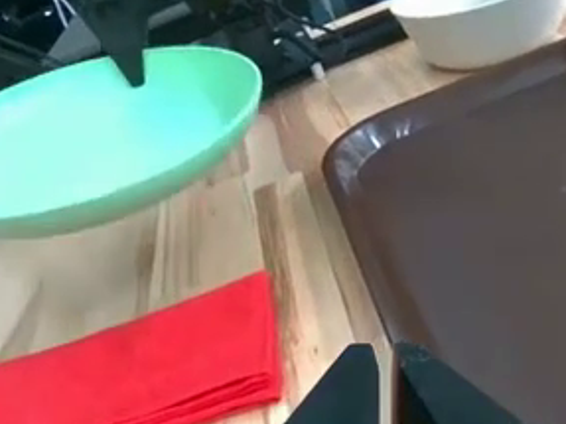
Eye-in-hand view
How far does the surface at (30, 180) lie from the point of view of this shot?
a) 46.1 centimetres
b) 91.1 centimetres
a
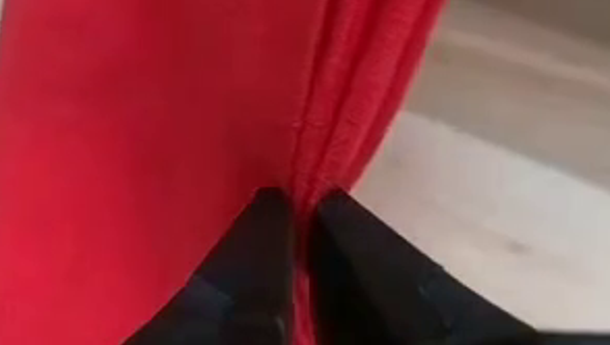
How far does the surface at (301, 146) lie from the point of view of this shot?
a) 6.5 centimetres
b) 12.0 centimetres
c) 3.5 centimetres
b
